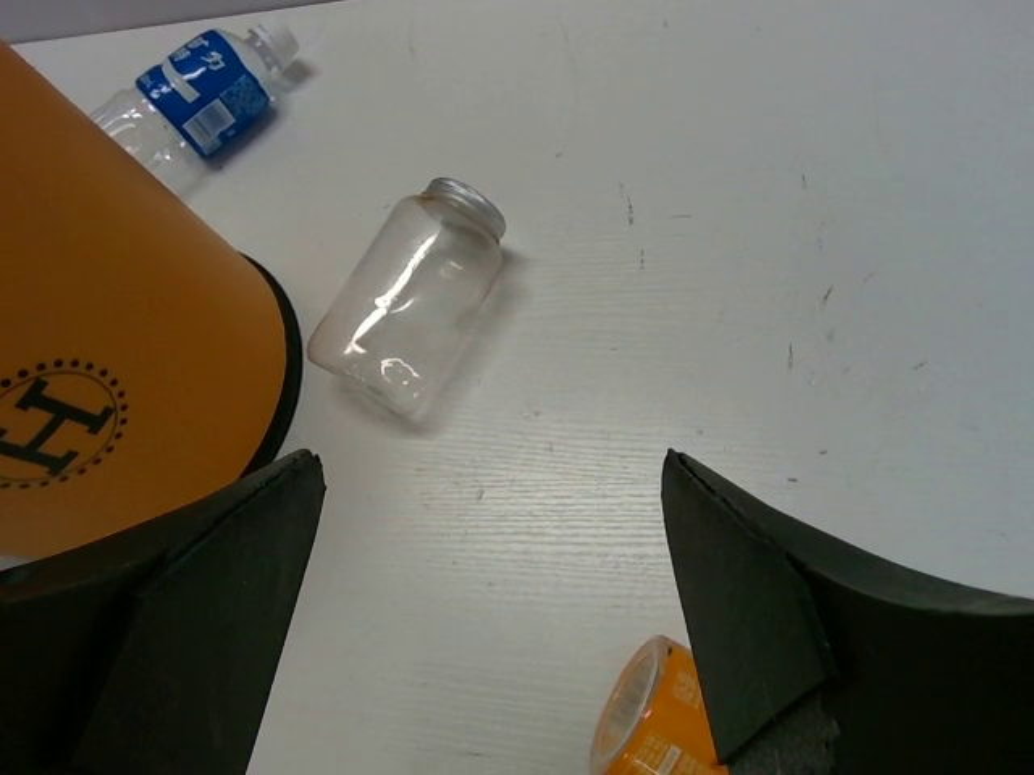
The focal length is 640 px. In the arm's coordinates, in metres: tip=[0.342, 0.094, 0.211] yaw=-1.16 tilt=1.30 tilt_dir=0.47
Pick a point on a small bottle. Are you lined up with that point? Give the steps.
Small bottle: at (393, 331)
Going straight down, the gripper lands at: (584, 577)
Offset right in the image ≈ -0.097 m
Offset up in the image ≈ 0.128 m
Image right, in the arm's axes = (cos(yaw), sin(yaw)) = (cos(-1.16), sin(-1.16)) = (0.399, -0.917)
Image up, in the arm's axes = (-sin(yaw), cos(yaw)) = (0.917, 0.399)
Move = offset right × image right + offset up × image up = -0.097 × (0.399, -0.917) + 0.128 × (0.917, 0.399) = (0.079, 0.140) m
Goal = tip + move = (0.342, 0.094) + (0.079, 0.140) = (0.421, 0.234) m
Length of the move = √(0.079² + 0.140²) = 0.161 m
Lined up (within 0.02 m)? 0.161 ≥ 0.02, so no
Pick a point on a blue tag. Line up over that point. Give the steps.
Blue tag: at (202, 87)
Going straight down, the gripper lands at: (584, 577)
Offset right in the image ≈ -0.253 m
Offset up in the image ≈ 0.331 m
Image right, in the arm's axes = (cos(yaw), sin(yaw)) = (cos(-1.16), sin(-1.16)) = (0.399, -0.917)
Image up, in the arm's axes = (-sin(yaw), cos(yaw)) = (0.917, 0.399)
Move = offset right × image right + offset up × image up = -0.253 × (0.399, -0.917) + 0.331 × (0.917, 0.399) = (0.203, 0.364) m
Goal = tip + move = (0.342, 0.094) + (0.203, 0.364) = (0.545, 0.458) m
Length of the move = √(0.203² + 0.364²) = 0.417 m
Lined up to begin with (within 0.02 m)? 0.417 ≥ 0.02, so no
